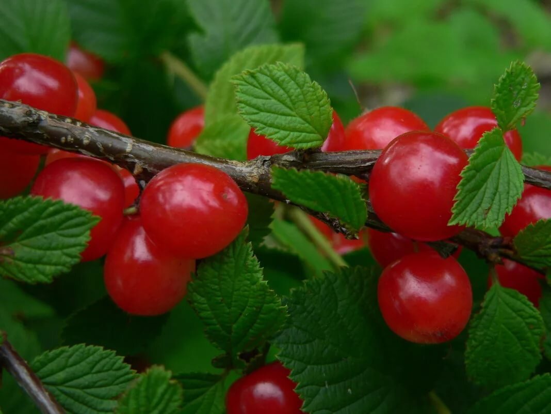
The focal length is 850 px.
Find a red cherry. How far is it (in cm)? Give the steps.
Position in the image: (418, 185)
Edge pixels: (412, 237), (423, 132)
Apparent size = sqrt((423 - 412)^2 + (237 - 132)^2) = 106 px
Actual size: about 1.2 cm
Depth = focal length * actual size / apparent size = 850 * 1.2 / 106 = 9.6 cm
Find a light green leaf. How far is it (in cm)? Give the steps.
Position in the image: (235, 300)
Edge pixels: (222, 250), (249, 350)
Apparent size = sqrt((249 - 222)^2 + (350 - 250)^2) = 104 px
Actual size: about 1.3 cm
Depth = focal length * actual size / apparent size = 850 * 1.3 / 104 = 10.6 cm
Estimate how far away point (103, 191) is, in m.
0.11
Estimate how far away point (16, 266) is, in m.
0.10
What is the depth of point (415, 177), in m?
0.10
